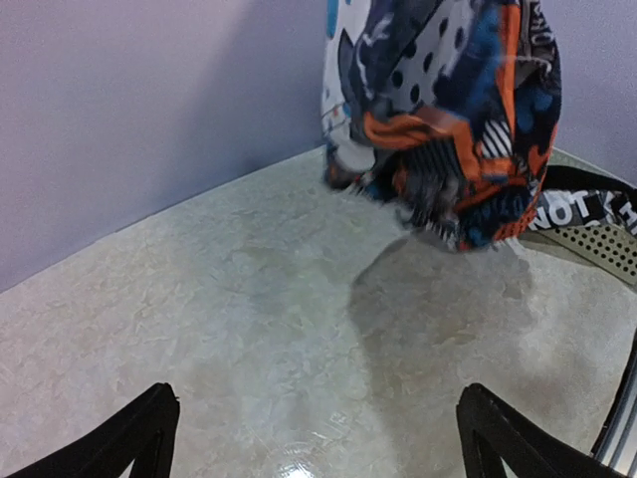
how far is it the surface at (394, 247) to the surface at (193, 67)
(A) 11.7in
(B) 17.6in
B

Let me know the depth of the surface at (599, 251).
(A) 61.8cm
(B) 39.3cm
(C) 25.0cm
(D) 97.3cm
B

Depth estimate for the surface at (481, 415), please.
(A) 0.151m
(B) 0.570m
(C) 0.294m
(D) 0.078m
D

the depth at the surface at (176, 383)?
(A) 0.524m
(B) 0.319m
B

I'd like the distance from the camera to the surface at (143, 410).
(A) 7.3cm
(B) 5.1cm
A

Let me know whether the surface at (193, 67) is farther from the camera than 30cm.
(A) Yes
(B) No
A

